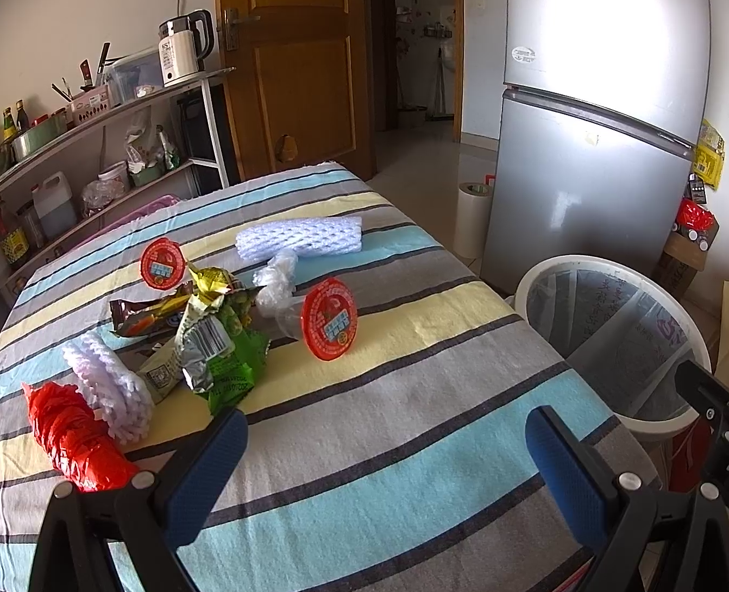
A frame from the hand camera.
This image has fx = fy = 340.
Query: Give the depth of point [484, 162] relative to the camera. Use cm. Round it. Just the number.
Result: 203
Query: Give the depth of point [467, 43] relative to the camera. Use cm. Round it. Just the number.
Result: 188
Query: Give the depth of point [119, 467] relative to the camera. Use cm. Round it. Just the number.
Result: 12
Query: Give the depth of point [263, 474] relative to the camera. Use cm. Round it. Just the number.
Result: 15
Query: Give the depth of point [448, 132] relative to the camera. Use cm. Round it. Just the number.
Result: 274
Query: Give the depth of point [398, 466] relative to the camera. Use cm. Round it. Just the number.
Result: 15
